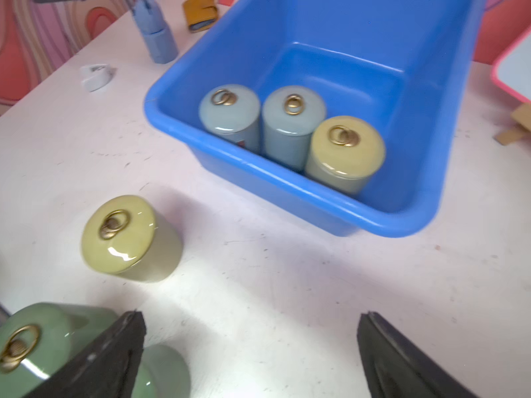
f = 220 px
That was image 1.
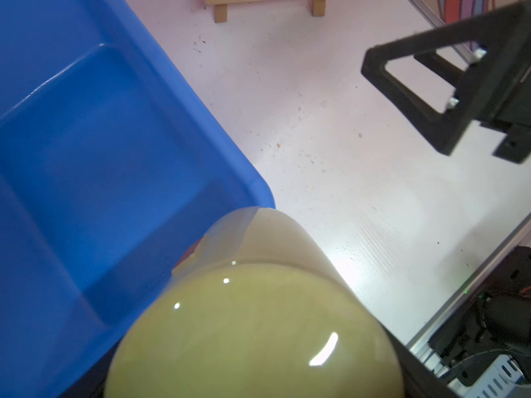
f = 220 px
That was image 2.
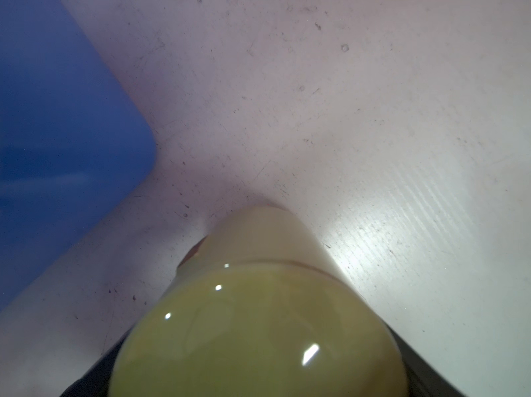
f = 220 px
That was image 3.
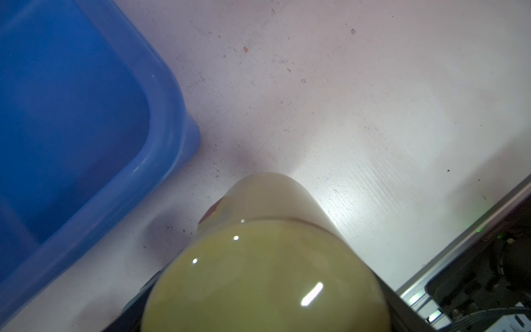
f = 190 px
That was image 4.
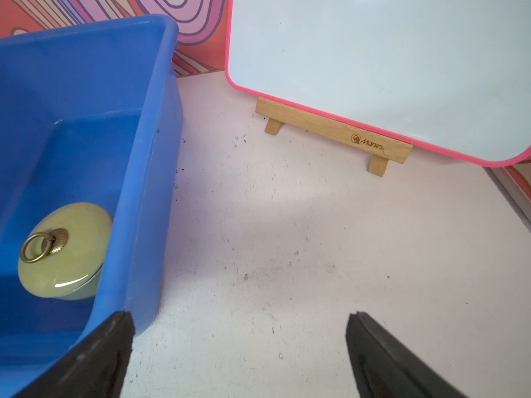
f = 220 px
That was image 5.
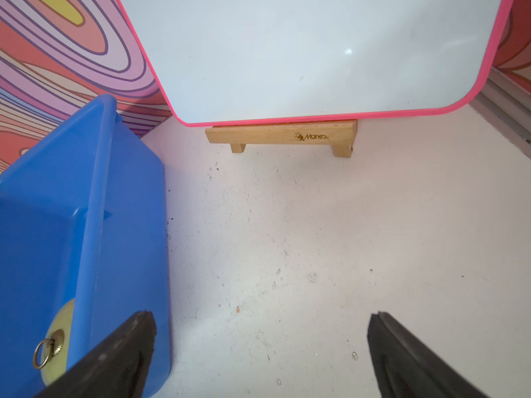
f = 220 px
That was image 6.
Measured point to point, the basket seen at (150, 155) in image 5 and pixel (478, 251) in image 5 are 35.4 cm apart.
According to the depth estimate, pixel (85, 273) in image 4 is 23.4 cm from the camera.
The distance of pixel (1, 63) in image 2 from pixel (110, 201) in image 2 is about 20.3 cm.
